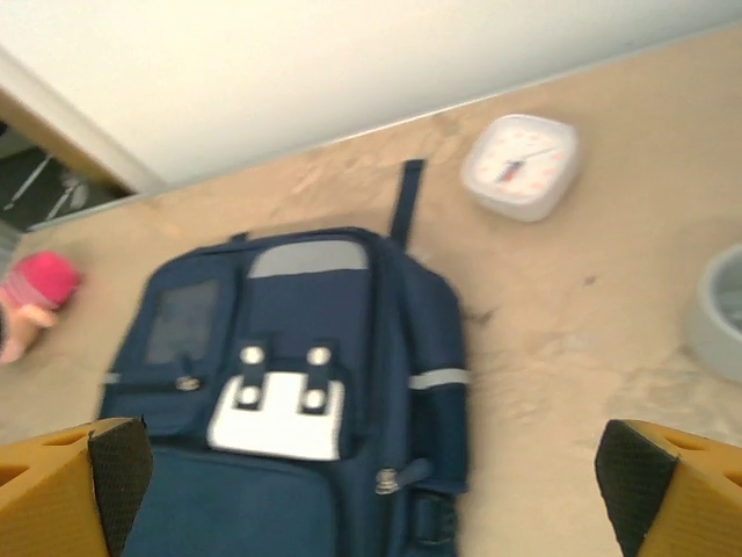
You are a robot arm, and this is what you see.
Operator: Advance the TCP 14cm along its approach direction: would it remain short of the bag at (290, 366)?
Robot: Yes
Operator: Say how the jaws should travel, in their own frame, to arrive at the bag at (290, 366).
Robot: 67mm left, 160mm down, 230mm forward
